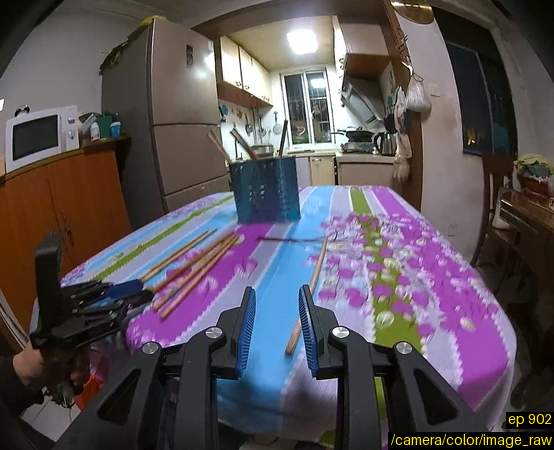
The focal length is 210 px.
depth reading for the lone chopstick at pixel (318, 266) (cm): 27
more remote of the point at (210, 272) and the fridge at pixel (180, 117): fridge at pixel (180, 117)
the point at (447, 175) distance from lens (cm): 107
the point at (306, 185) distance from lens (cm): 307
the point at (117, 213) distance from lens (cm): 86
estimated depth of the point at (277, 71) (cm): 293
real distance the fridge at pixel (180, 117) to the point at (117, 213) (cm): 58
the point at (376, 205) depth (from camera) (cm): 51
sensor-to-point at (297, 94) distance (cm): 309
